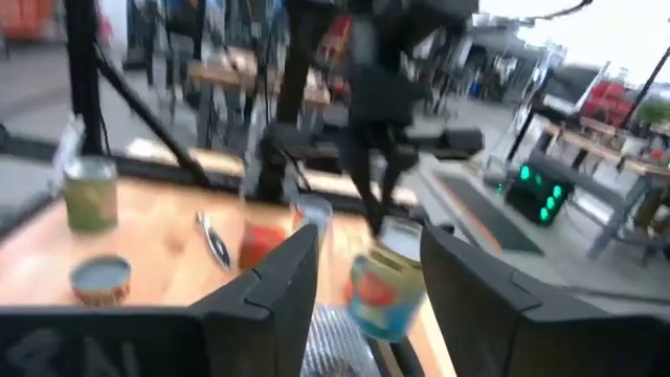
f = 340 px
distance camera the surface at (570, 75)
331.7 centimeters.
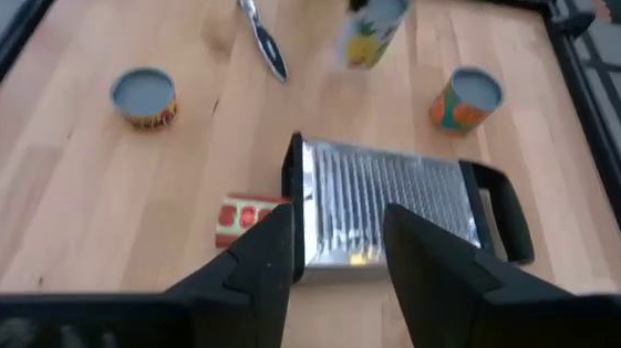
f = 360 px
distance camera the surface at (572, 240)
40.4 centimeters.
